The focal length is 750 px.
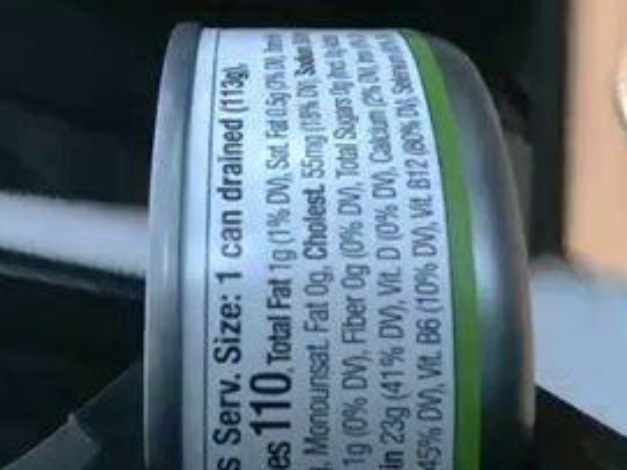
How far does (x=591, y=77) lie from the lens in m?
0.560

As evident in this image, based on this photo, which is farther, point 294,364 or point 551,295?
point 551,295

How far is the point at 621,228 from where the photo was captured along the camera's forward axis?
0.525 meters

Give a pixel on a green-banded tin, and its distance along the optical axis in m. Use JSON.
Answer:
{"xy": [325, 334], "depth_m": 0.068}

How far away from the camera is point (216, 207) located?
0.235 ft

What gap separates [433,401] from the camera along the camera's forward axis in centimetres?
6.9

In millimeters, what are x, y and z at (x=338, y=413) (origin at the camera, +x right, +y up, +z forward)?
(2, -16, 67)

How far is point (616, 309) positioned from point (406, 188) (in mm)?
155

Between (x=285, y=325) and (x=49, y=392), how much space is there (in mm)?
1176

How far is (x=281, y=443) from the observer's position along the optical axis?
0.066 m

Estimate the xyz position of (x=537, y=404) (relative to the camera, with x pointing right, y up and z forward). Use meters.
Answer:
(0.023, -0.018, 0.081)

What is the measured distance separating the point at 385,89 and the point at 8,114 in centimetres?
123.6

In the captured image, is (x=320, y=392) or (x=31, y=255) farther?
(x=31, y=255)

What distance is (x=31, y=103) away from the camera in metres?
1.239

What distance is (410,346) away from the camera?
6.9 cm

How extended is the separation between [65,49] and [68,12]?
0.100 metres

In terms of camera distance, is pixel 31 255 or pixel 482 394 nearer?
pixel 482 394

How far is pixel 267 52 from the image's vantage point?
8.7 cm
